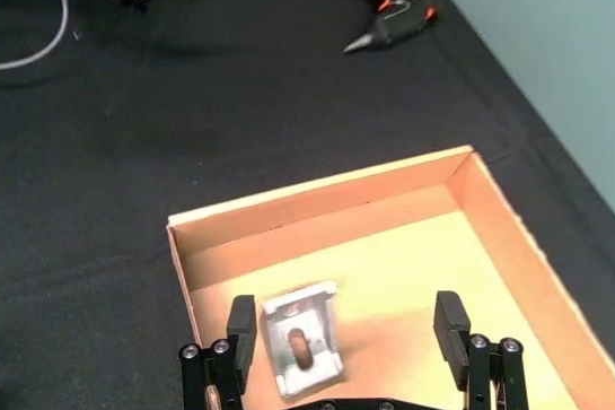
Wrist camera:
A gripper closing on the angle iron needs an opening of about 4 centimetres.
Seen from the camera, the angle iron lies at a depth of 23 centimetres.
